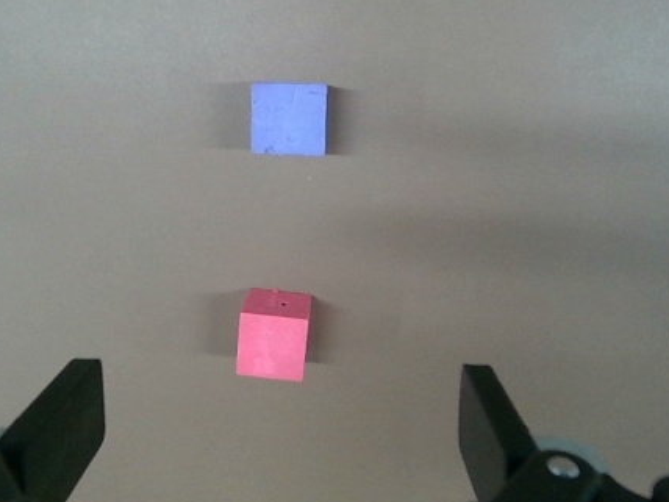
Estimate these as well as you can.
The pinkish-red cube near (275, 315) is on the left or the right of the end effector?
left

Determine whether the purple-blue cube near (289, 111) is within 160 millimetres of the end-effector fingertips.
no

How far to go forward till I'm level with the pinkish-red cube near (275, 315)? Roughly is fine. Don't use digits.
three hundred fifty-eight millimetres

